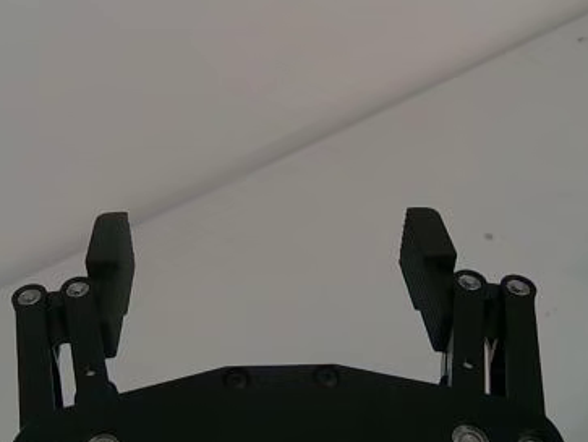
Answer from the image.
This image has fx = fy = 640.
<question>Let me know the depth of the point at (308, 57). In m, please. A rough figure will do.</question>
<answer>0.44 m.</answer>
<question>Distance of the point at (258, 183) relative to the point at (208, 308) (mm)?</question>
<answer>114 mm.</answer>
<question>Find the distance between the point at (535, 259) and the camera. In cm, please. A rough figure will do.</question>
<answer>36 cm.</answer>
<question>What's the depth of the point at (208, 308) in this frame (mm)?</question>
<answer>335 mm.</answer>
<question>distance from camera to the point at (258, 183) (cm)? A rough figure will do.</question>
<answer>42 cm.</answer>
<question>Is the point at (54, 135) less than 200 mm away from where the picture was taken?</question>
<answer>No.</answer>
